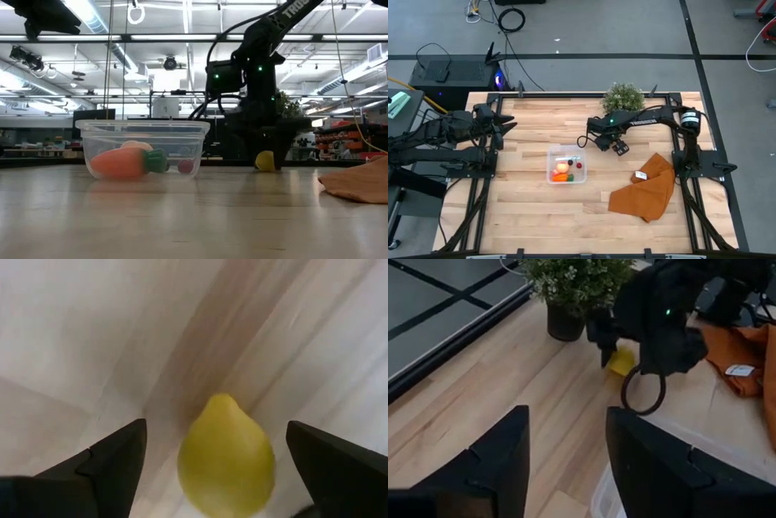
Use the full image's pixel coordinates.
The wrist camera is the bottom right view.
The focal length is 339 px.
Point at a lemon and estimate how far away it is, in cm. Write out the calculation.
Pixel: (621, 361)
Edge pixels: (615, 373), (630, 347)
Span in the image = sqrt((630 - 615)^2 + (373 - 347)^2) = 30 px
Actual span: about 5.2 cm
Distance from the camera = focal length * actual span / span in the image = 339 * 5.2 / 30 = 58.8 cm
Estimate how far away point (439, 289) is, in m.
2.366
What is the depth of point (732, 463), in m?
0.391
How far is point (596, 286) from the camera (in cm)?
48.9
